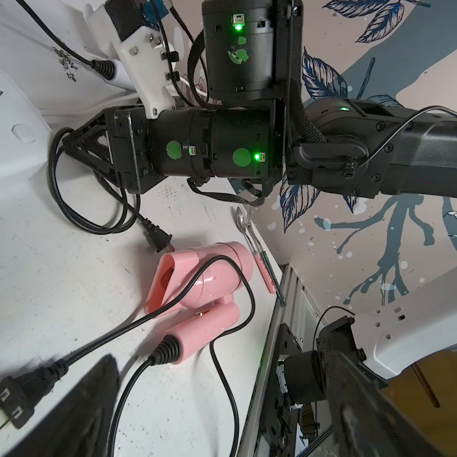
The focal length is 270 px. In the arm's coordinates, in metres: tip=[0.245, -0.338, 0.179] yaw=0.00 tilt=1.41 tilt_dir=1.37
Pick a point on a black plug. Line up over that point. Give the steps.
Black plug: at (18, 393)
Where the gripper would land: (14, 438)
Gap right in the picture ≈ -0.016 m
Gap up in the picture ≈ 0.016 m
Picture right, in the arm's axes = (cos(yaw), sin(yaw)) = (cos(0.00), sin(0.00)) = (1.000, 0.000)
Picture up, in the arm's axes = (-sin(yaw), cos(yaw)) = (0.000, 1.000)
Move = gap right × picture right + gap up × picture up = -0.016 × (1.000, 0.000) + 0.016 × (0.000, 1.000) = (-0.016, 0.016) m
Goal = tip + move = (0.245, -0.338) + (-0.016, 0.016) = (0.229, -0.322) m
Length of the move = √((-0.016)² + 0.016²) = 0.023 m
Lined up to begin with (within 0.02 m)? 0.023 ≥ 0.02, so no
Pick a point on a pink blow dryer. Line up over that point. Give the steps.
Pink blow dryer: at (210, 293)
Where the gripper would land: (14, 438)
Gap right in the picture ≈ 0.120 m
Gap up in the picture ≈ 0.135 m
Picture right, in the arm's axes = (cos(yaw), sin(yaw)) = (cos(0.00), sin(0.00)) = (1.000, 0.000)
Picture up, in the arm's axes = (-sin(yaw), cos(yaw)) = (0.000, 1.000)
Move = gap right × picture right + gap up × picture up = 0.120 × (1.000, 0.000) + 0.135 × (0.000, 1.000) = (0.120, 0.135) m
Goal = tip + move = (0.245, -0.338) + (0.120, 0.135) = (0.365, -0.203) m
Length of the move = √(0.120² + 0.135²) = 0.181 m
Lined up to begin with (within 0.02 m)? 0.181 ≥ 0.02, so no
